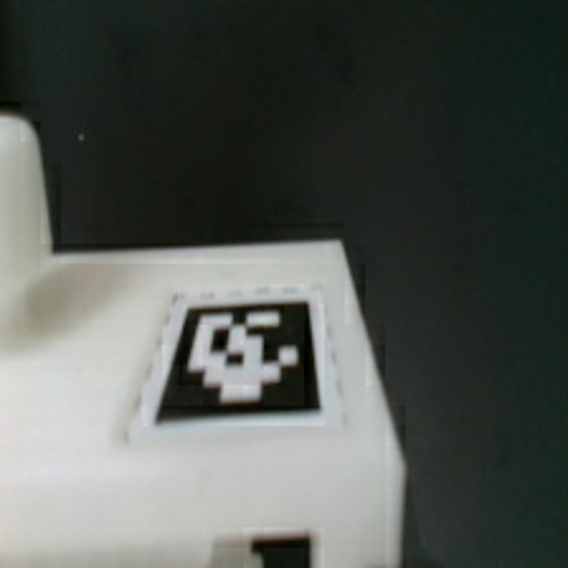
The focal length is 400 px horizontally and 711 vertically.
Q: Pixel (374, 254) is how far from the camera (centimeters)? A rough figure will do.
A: 14 cm
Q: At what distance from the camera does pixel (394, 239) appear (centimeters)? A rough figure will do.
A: 14 cm
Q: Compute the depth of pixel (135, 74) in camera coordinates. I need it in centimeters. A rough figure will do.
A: 12 cm
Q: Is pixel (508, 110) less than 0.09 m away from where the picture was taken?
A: Nope
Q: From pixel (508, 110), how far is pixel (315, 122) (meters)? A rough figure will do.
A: 0.06 m
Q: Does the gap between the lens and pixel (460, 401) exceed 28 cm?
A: Nope
